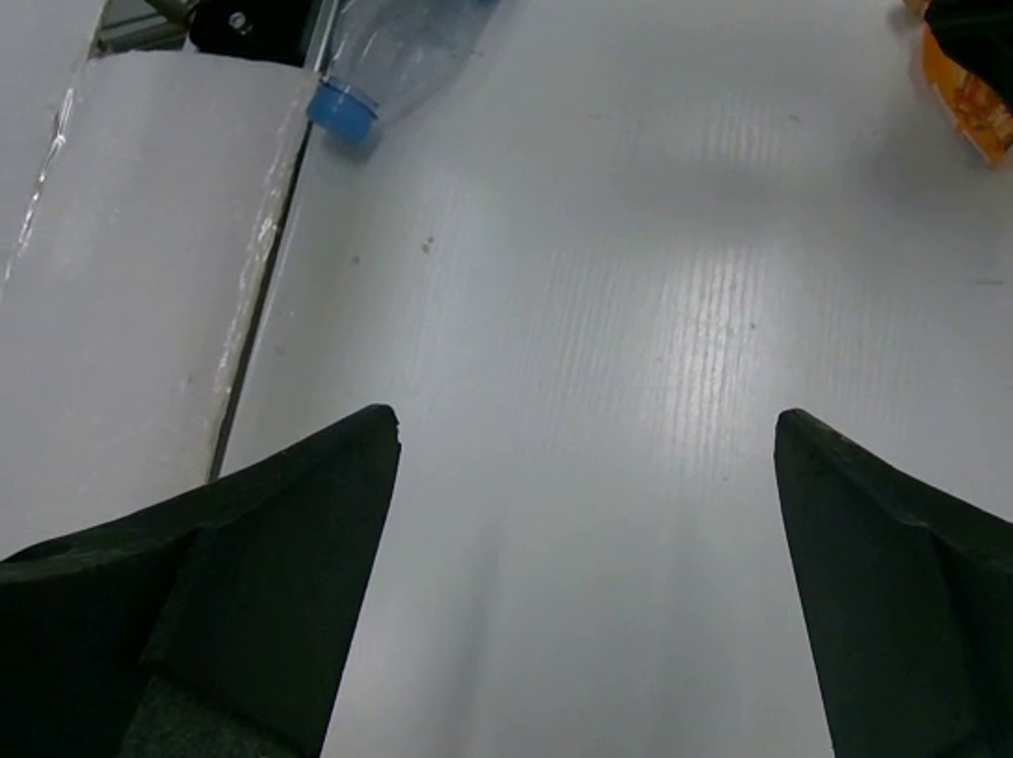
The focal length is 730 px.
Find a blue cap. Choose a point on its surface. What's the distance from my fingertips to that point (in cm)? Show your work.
Where the fingertips would meet: pixel (582, 424), depth ≈ 14.9 cm
Blue cap: pixel (337, 108), depth ≈ 38.1 cm
Ahead = object depth - fingertip depth = 38.1 - 14.9 = 23.2 cm
Right of the fingertips ≈ -13.8 cm
Down from the fingertips ≈ -13.6 cm
Total distance = sqrt(ahead^2 + right^2 + down^2) = sqrt(23.2^2 + (-13.8)^2 + (-13.6)^2) = 30.2 cm
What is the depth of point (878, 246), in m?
0.380
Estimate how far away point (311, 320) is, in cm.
39.1
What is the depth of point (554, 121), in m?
0.408
